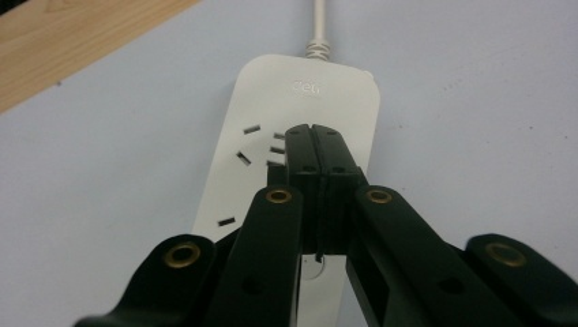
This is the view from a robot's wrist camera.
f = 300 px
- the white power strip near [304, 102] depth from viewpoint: 137 mm
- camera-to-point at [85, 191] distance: 173 mm
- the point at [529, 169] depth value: 150 mm
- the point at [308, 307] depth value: 120 mm
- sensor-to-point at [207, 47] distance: 185 mm
